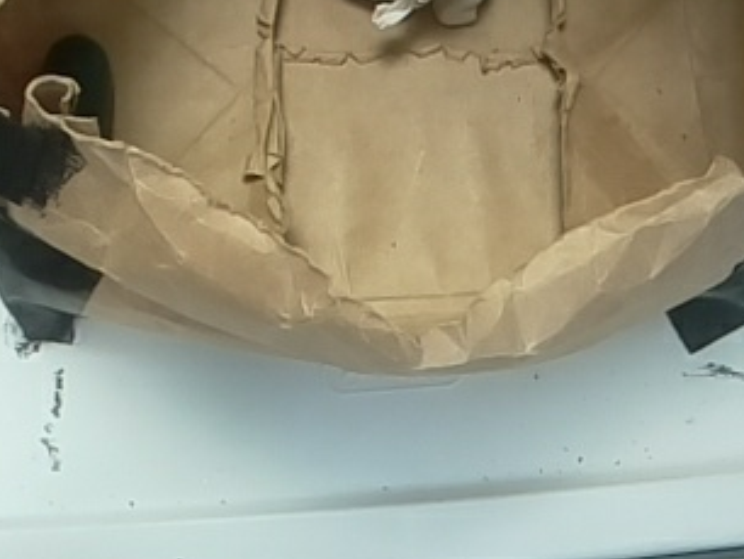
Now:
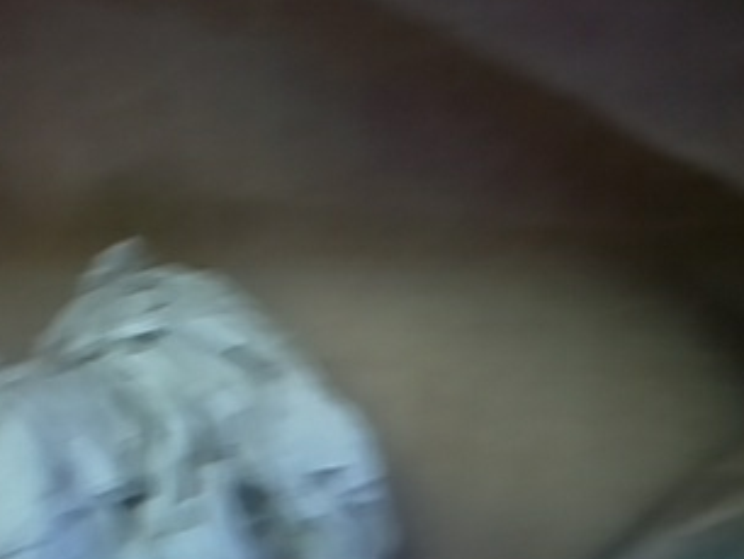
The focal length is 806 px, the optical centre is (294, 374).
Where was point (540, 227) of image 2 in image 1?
out of view
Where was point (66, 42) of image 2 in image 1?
out of view
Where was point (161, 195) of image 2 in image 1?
out of view
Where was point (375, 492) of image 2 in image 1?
out of view
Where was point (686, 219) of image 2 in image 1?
out of view
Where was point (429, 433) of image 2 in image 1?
out of view
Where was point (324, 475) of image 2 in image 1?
out of view
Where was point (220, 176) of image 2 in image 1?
out of view
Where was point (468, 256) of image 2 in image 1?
out of view
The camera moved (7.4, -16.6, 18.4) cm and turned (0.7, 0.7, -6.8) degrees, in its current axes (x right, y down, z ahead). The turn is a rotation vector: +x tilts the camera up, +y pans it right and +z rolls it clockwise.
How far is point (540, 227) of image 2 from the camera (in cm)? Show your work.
Same point in image 1: out of view, so can't triangulate
Depth: about 10.7 cm
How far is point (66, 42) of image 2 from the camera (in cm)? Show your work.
Same point in image 1: out of view, so can't triangulate
Depth: about 8.9 cm
